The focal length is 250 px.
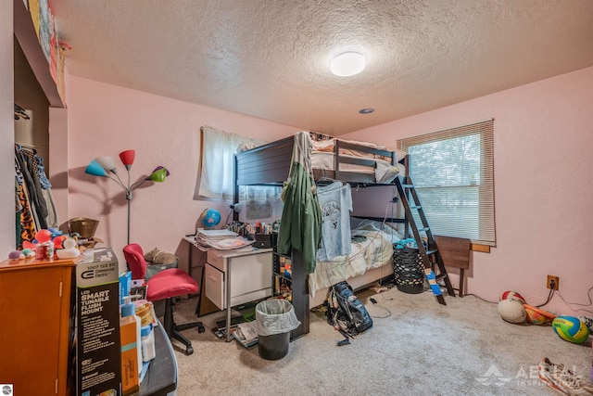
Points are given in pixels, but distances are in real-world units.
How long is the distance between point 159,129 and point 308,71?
6.03ft

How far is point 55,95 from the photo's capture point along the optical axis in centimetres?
203

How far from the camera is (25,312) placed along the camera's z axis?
1.90 feet

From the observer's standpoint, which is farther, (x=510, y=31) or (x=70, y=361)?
(x=510, y=31)

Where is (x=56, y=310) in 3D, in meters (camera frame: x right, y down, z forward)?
(-0.57, 0.27, 0.60)

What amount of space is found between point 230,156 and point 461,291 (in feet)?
11.1

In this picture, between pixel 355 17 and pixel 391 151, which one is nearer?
pixel 355 17

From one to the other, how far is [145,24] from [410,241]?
3545 millimetres

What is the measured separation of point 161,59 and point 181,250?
81.4 inches

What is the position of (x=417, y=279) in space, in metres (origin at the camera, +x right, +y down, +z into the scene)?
(1.51, 1.02, 3.13)

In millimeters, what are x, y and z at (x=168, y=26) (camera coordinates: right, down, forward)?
(-905, -1209, 1765)

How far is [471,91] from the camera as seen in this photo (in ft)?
9.07

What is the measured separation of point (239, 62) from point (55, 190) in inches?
81.6

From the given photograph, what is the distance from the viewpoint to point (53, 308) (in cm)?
60

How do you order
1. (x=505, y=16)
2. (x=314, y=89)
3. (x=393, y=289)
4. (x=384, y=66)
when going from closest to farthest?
(x=505, y=16) < (x=384, y=66) < (x=314, y=89) < (x=393, y=289)

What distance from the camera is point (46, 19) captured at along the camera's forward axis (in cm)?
145

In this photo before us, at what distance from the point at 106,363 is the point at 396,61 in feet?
8.52

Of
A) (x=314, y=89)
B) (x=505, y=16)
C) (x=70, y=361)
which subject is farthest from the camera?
(x=314, y=89)

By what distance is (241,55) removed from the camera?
2102mm

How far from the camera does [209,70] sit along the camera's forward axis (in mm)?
2328

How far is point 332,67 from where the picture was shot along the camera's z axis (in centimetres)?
220

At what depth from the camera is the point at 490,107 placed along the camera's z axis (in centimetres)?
285

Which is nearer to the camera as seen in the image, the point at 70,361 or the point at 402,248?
the point at 70,361
